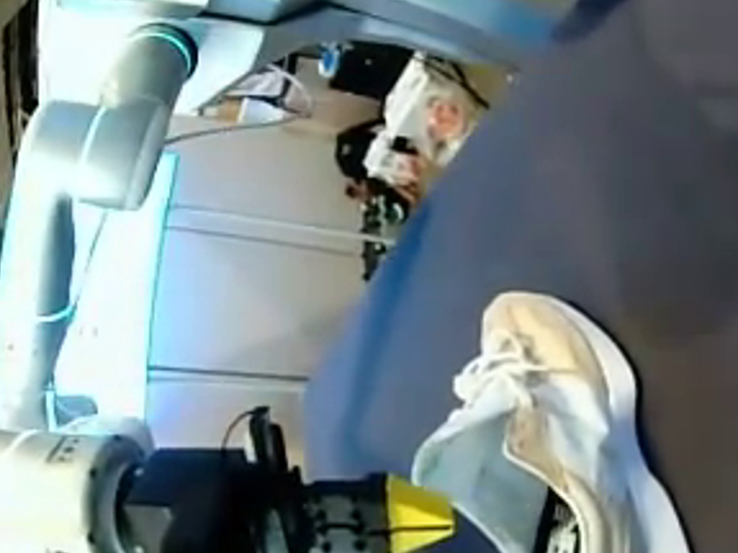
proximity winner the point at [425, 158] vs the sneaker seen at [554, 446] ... The sneaker seen at [554, 446]
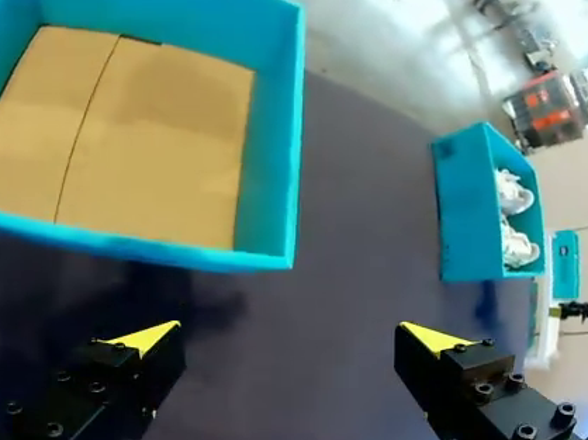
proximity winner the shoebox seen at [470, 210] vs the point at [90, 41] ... The point at [90, 41]
